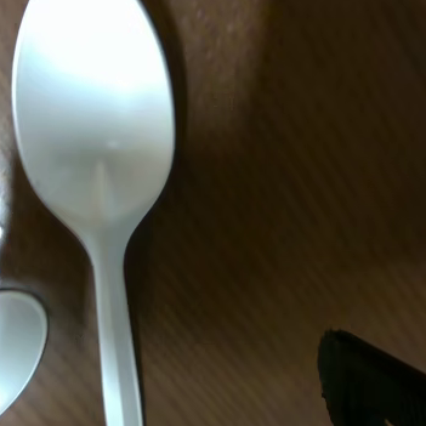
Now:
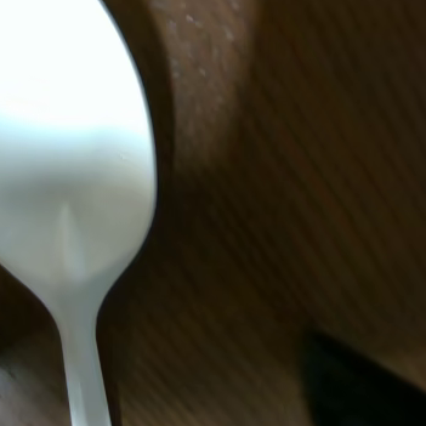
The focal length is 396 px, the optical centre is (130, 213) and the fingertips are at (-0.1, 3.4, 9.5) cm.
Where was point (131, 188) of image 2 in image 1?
[154, 145]
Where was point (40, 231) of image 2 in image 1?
[80, 181]
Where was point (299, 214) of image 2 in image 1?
[287, 172]
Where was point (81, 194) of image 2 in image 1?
[115, 149]
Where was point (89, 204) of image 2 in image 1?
[121, 158]
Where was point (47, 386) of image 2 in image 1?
[79, 321]
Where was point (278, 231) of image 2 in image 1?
[270, 186]
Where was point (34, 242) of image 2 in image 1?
[75, 190]
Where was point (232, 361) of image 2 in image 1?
[235, 298]
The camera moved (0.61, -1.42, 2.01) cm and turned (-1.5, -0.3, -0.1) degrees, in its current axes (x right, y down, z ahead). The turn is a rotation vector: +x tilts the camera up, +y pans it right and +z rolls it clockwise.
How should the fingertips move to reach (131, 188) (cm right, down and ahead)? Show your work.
In image 1: (154, 145)
Lens distortion: small
Corrected for the turn = (154, 145) rotated by (1.5, 0.3, 0.1) degrees = (156, 134)
Shift in y = 134 - 188 = -54 px
Pixels from centre = 134 - 213 = -79 px
Depth = (focal length × move down - pixels from centre × move ahead) / shift = (396 × (-1.42) - (-79) × 2.01) / (-54) = (-562.32 - (-158.79)) / (-54) = -403.53 / (-54) = 7.5 cm
Right of the camera = (x - centre x) × depth / focal length = (131 - 130) × 7.5 / 396 = 0.0 cm
Down from the camera = (y - centre y) × depth / focal length = (188 - 213) × 7.5 / 396 = -0.5 cm
From the fingertips = (right, down, depth) - fingertips = (0.0, -0.5, 7.5) - (-0.1, 3.4, 9.5) = (0.1, -3.9, -2.0) cm
Between the fingers? no
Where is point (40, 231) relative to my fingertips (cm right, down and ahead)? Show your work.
In image 1: (80, 181)
Lens distortion: small
Corrected for the turn = (80, 181) rotated by (1.5, 0.3, 0.1) degrees = (82, 170)
Shift in y = 170 - 231 = -61 px
Pixels from centre = 170 - 213 = -43 px
Depth = (focal length × move down - pixels from centre × move ahead) / shift = (396 × (-1.42) - (-43) × 2.01) / (-61) = (-562.32 - (-86.43)) / (-61) = -475.89 / (-61) = 7.8 cm
Right of the camera = (x - centre x) × depth / focal length = (40 - 130) × 7.8 / 396 = -1.8 cm
Down from the camera = (y - centre y) × depth / focal length = (231 - 213) × 7.8 / 396 = 0.4 cm
From the fingertips = (right, down, depth) - fingertips = (-1.8, 0.4, 7.8) - (-0.1, 3.4, 9.5) = (-1.7, -3.0, -1.7) cm
Between the fingers? no
